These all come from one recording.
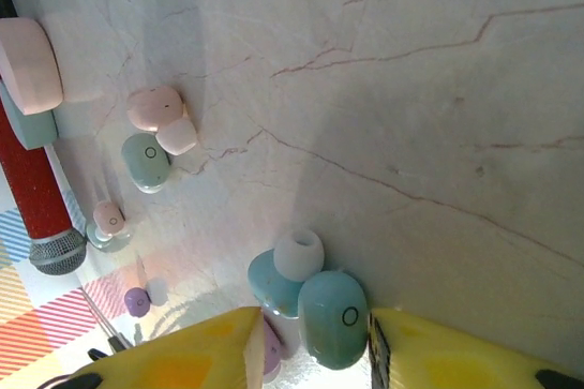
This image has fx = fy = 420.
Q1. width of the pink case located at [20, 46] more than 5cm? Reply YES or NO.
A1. NO.

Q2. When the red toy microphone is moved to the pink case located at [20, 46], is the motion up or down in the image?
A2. up

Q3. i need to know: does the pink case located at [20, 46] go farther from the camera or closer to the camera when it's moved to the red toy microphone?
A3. farther

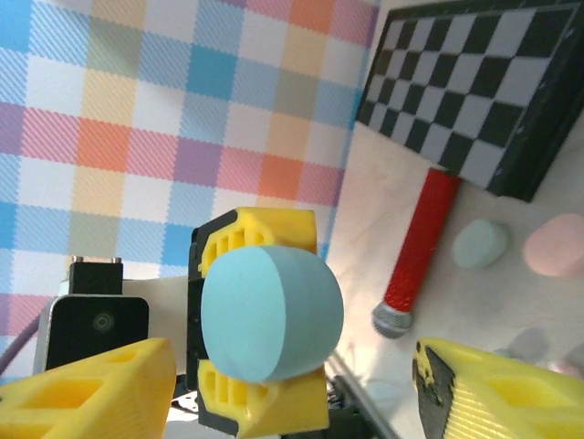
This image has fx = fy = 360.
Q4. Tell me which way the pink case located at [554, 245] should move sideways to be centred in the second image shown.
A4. left

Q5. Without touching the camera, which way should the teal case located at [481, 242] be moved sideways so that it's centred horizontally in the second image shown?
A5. left

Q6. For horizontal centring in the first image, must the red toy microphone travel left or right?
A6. right

